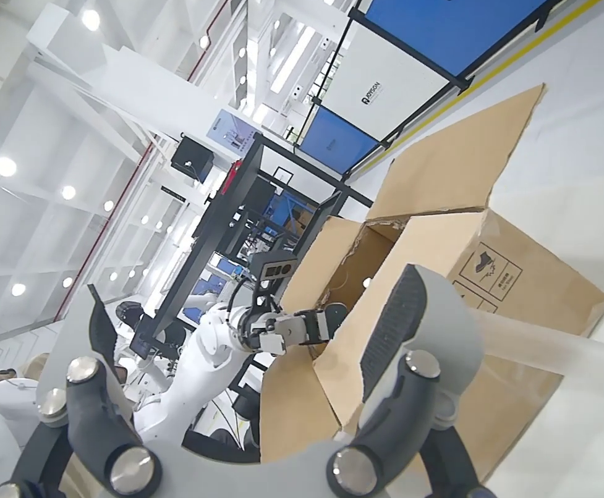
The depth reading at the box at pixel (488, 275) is 268 mm.
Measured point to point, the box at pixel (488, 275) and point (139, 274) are 7284 mm apart.
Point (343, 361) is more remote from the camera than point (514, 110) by 57 mm.
